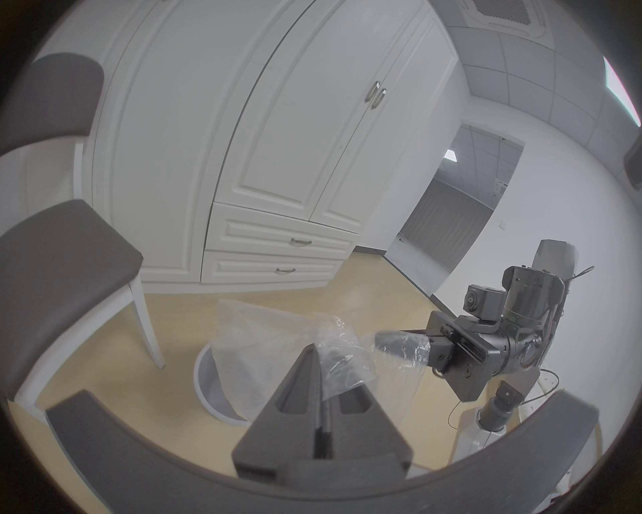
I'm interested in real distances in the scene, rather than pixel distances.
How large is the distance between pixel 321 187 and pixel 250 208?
0.963 ft

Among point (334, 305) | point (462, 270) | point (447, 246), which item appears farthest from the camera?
point (447, 246)

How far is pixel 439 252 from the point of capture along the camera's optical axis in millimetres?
5353

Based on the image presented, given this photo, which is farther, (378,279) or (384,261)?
(384,261)

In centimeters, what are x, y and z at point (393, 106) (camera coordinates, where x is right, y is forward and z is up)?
(32.0, 57.4, 66.1)

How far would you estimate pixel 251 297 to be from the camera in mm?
826

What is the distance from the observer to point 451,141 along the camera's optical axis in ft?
5.910

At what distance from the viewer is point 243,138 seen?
42.2 cm

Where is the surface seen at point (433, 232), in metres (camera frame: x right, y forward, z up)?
(4.111, 5.593, 0.922)

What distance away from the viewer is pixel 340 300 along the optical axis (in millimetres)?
1167

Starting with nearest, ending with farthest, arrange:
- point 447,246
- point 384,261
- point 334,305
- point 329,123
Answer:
point 329,123 → point 334,305 → point 384,261 → point 447,246

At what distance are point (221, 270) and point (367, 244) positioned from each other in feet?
6.149

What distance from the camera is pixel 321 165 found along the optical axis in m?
0.619

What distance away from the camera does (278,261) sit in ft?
2.660

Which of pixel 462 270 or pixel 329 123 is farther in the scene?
pixel 462 270

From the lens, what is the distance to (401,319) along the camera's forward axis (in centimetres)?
131.8

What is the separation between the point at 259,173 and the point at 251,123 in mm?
157

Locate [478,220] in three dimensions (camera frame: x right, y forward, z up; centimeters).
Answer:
(533.1, 448.0, 125.7)

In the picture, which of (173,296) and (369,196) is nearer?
(173,296)

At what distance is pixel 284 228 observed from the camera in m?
0.700

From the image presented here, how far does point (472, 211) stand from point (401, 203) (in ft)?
16.274

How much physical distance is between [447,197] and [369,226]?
5.502 metres

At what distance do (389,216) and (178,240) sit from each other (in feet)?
7.149
